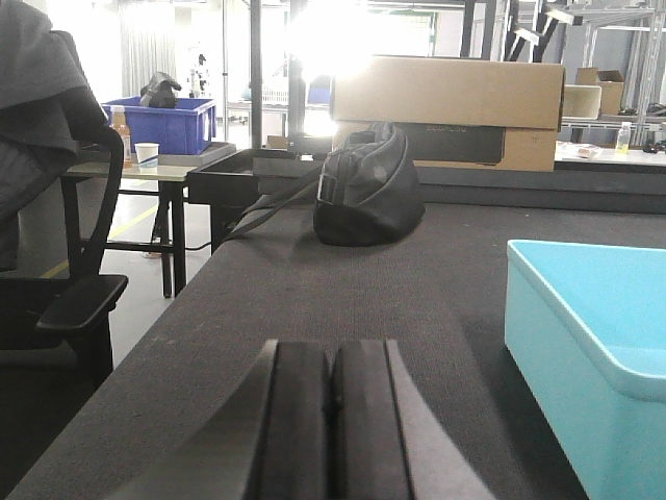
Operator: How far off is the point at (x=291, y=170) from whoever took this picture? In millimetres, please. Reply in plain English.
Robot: Seen from the camera, the point at (x=291, y=170) lies at a depth of 1085 millimetres.
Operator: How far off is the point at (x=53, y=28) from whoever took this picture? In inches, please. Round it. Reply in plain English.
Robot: The point at (x=53, y=28) lies at roughly 50 inches from the camera.
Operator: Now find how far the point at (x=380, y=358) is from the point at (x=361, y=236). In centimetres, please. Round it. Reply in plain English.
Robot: The direct distance between the point at (x=361, y=236) and the point at (x=380, y=358) works out to 68 centimetres.
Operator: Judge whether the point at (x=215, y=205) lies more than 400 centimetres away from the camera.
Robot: no
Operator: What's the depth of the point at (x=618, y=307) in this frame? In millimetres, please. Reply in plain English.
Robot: The camera sees the point at (x=618, y=307) at a depth of 483 millimetres.
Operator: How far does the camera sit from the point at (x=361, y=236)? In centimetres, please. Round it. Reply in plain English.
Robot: Along the camera's viewing axis, the point at (x=361, y=236) is 78 centimetres out.
